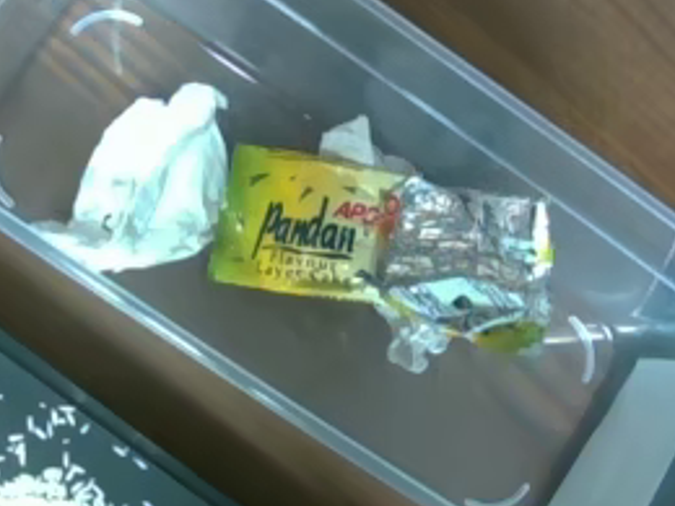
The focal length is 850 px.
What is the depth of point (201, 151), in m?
0.332
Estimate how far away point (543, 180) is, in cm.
31.2
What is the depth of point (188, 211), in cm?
33.2
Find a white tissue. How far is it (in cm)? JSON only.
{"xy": [151, 185], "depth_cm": 32.6}
